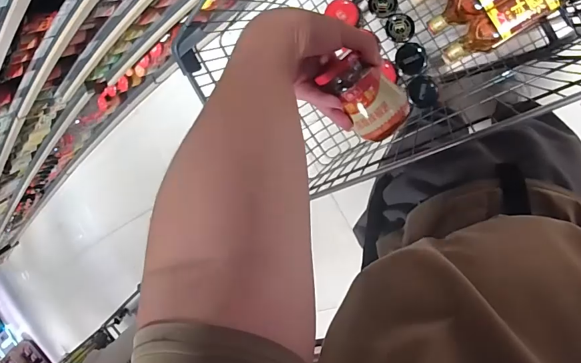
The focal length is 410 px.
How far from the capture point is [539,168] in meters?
0.478

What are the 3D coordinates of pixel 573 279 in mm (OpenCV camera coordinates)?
(198, 76, 240)

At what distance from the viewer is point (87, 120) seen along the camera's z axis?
68.56 inches

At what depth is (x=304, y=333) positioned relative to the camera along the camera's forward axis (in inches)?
8.45

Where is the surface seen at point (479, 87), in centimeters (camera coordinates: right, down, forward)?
(35.1, -17.9, 70.2)

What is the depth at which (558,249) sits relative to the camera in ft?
0.939

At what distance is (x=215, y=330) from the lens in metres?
0.188

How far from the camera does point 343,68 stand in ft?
1.355

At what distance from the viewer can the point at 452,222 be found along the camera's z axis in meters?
0.481

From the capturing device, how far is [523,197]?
450 mm

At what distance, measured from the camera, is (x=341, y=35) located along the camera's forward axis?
38.1 cm
